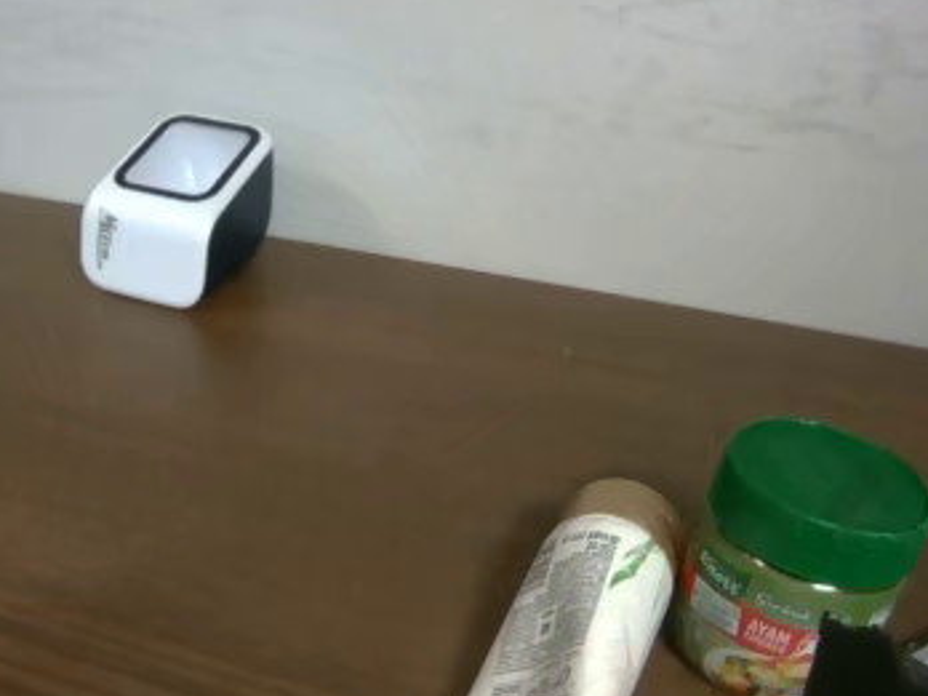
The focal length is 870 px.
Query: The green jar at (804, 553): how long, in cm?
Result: 9.7 centimetres
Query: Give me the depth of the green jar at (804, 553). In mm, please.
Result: 269 millimetres
